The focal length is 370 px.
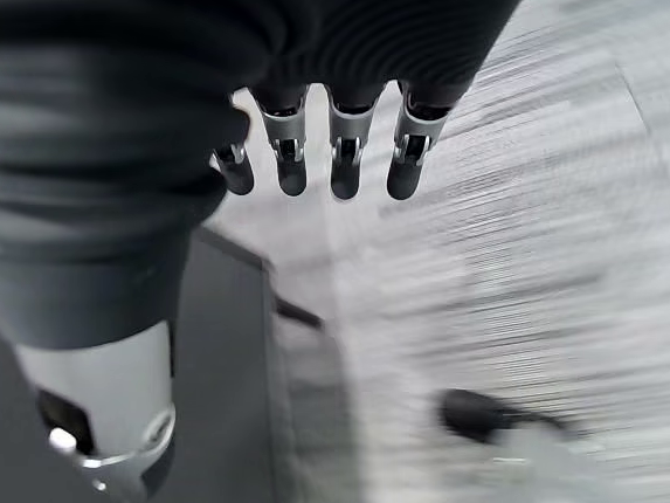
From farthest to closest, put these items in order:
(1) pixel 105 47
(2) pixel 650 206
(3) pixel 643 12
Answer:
1. (3) pixel 643 12
2. (2) pixel 650 206
3. (1) pixel 105 47

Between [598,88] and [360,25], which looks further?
[598,88]

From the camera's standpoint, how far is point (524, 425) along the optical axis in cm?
52.3

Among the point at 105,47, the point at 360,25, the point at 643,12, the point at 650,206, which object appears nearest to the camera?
the point at 105,47

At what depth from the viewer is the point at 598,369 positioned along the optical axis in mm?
523

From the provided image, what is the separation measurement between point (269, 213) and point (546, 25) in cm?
65.1

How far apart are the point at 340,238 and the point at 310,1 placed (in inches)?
27.87

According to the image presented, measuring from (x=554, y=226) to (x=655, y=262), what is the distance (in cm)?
13.4

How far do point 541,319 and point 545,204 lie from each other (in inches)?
7.49

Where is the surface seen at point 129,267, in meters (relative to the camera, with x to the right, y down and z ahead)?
(-0.035, 0.003, 0.061)

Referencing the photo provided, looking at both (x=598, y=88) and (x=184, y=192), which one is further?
(x=598, y=88)

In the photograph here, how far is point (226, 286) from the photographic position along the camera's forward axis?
16.62 inches

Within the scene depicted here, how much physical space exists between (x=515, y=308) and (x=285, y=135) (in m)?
0.546

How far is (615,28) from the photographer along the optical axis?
0.674 metres

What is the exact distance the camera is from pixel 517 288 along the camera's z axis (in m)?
0.600

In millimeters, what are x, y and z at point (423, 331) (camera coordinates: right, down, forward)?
(154, 140, 641)

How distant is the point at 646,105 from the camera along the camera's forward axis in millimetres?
615

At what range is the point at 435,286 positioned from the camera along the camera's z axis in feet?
2.158

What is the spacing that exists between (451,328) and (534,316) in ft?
0.400

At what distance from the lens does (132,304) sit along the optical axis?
0.064 meters

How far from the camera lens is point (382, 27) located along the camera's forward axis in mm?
77

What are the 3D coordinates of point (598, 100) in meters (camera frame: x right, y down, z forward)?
(0.430, -0.246, 0.647)

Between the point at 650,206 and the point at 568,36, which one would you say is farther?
the point at 568,36
